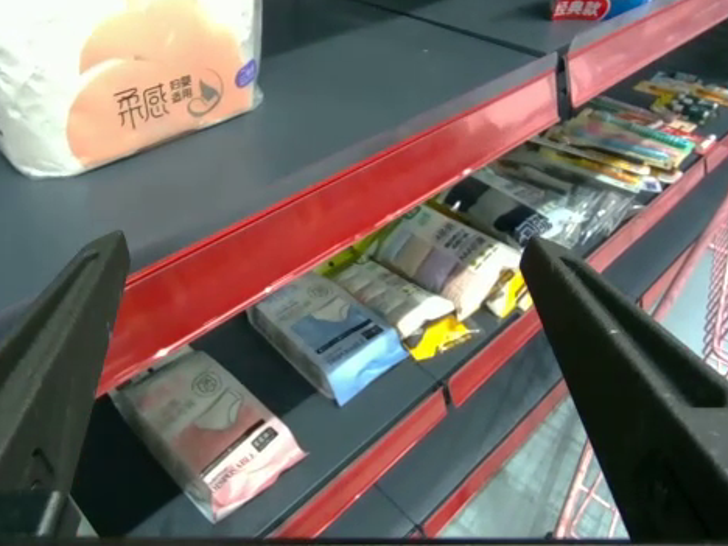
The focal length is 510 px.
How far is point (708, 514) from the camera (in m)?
0.070
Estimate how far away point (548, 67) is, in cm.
37.8
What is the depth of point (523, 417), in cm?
106.2
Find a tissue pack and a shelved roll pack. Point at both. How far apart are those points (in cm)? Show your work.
Tissue pack: pixel (327, 333), depth ≈ 68.3 cm
Shelved roll pack: pixel (109, 69), depth ≈ 25.1 cm
Difference in the image plane ≈ 23.0 cm
Depth difference = 68.3 − 25.1 = 43.2 cm
Distance = √(difference in the image plane² + depth difference²) = √(23.0² + 43.2²) = 48.9 cm
